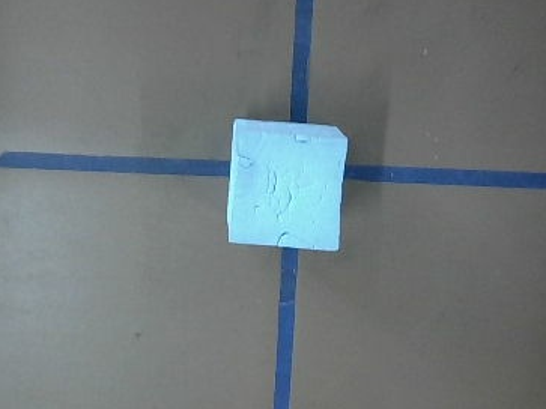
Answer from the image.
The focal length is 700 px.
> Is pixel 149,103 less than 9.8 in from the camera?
Nope.
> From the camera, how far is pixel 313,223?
14.4 in from the camera.
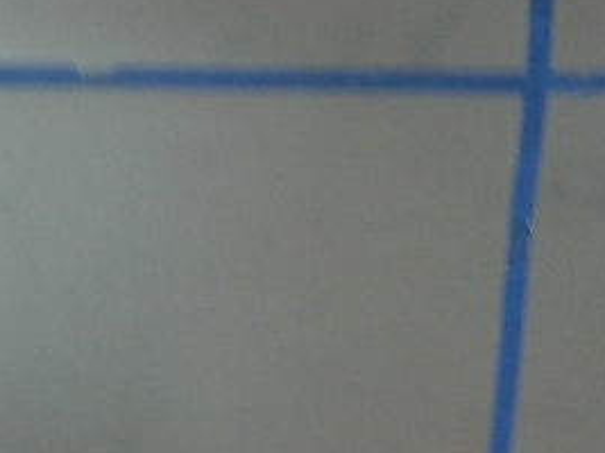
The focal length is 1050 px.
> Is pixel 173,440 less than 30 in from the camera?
Yep.
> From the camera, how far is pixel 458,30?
16.9 in from the camera.
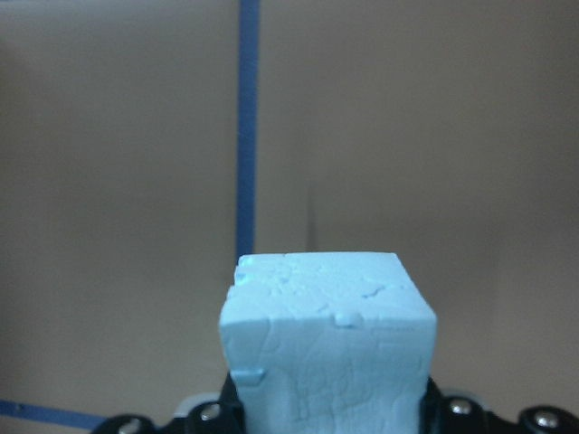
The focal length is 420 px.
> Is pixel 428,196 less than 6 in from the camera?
Nope.
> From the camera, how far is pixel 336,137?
7.9 in from the camera.
